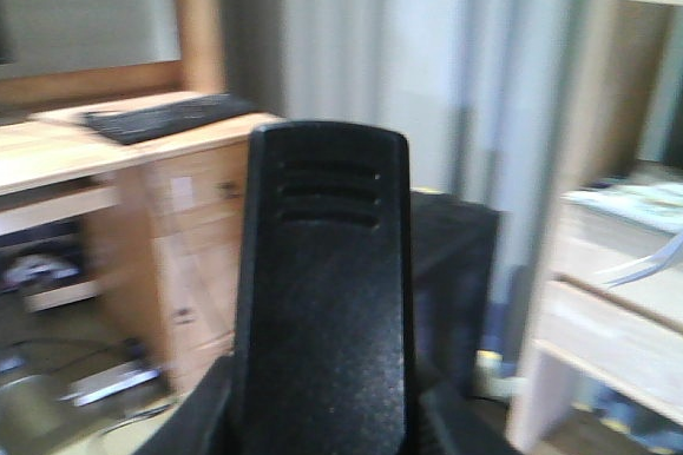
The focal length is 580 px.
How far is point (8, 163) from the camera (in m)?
1.20
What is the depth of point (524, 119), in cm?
141.8
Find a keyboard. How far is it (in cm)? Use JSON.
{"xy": [140, 125], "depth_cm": 136.8}
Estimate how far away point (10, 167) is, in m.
1.18
